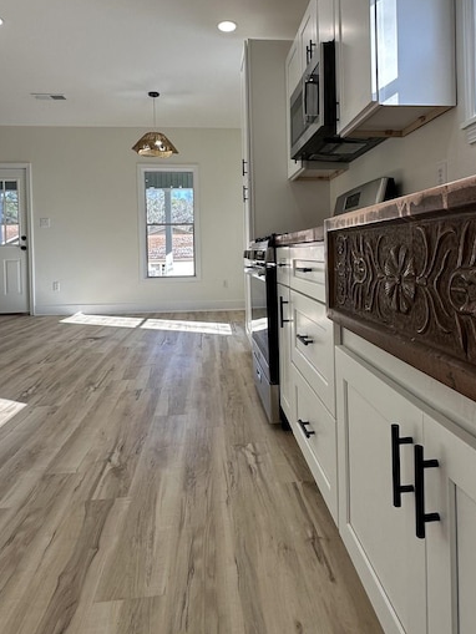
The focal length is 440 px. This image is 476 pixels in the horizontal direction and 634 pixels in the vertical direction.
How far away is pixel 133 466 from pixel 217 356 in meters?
1.83

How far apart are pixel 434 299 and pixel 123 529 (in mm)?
1268

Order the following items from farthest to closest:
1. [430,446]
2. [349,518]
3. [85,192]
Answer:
[85,192] → [349,518] → [430,446]

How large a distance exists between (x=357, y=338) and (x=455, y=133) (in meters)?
0.93

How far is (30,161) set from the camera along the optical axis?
599 cm

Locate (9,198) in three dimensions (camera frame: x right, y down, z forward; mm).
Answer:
(-3163, -1685, 6119)

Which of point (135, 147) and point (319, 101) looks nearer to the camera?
point (319, 101)

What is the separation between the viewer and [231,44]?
365cm

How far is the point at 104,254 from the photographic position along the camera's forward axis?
6277 mm

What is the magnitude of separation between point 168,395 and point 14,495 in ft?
3.74

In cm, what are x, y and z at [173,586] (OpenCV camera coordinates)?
(-16, 68, 126)

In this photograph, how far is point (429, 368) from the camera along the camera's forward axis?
2.09 feet

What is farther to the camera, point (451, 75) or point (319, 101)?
point (319, 101)

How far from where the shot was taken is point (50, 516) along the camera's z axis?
62.4 inches

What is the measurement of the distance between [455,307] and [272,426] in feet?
5.78

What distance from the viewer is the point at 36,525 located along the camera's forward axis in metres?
1.55

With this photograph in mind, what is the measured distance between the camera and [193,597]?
3.99 ft

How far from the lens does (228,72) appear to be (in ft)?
14.0

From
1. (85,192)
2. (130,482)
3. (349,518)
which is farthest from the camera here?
(85,192)

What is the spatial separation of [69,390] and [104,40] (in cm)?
298

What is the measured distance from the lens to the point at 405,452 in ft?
2.44

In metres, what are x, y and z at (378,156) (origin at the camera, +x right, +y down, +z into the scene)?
(0.70, -0.81, 2.08)

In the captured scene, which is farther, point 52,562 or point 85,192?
point 85,192
